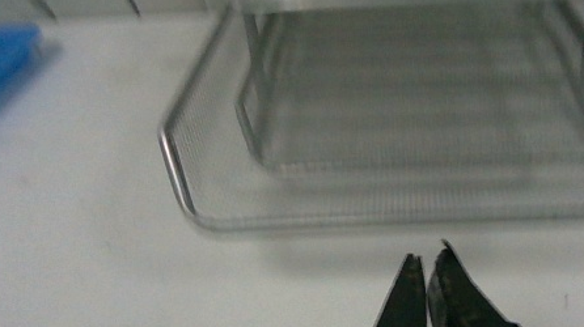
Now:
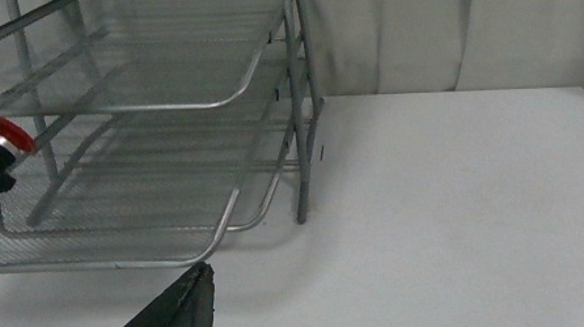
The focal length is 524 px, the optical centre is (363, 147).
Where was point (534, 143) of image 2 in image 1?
out of view
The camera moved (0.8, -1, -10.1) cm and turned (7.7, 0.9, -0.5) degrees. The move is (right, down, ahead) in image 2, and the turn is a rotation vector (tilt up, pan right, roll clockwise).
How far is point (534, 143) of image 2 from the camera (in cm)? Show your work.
Same point in image 1: out of view, so can't triangulate
Depth ≈ 66.5 cm
